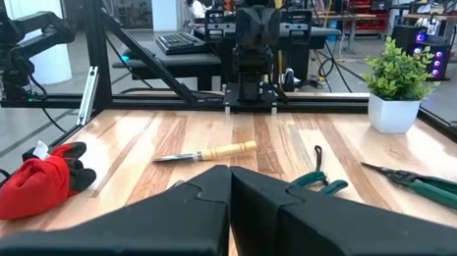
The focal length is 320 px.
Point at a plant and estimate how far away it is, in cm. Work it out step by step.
Position in the image: (396, 79)
Edges: (397, 100), (399, 48)
Apparent size = √((399 − 397)² + (100 − 48)²) = 52 px
True size ≈ 9.4 cm
Distance from the camera = focal length × true size / apparent size = 320 × 9.4 / 52 = 57.8 cm
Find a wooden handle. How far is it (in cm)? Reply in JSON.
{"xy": [228, 151], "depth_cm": 52.8}
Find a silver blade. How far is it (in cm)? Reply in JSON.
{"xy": [189, 156], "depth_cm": 52.0}
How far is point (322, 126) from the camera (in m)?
0.660
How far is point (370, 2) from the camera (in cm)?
451.6
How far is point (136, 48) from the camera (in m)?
0.736
